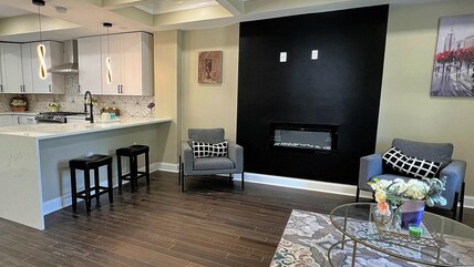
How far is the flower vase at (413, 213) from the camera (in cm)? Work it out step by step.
Edges: (406, 200), (406, 229)
Actual span ≈ 22.2 cm
Span in the image = 229 - 200 = 29 px
Focal length ≈ 280 px
Depth = focal length · actual span / span in the image = 280 · 22.2 / 29 = 214.3 cm
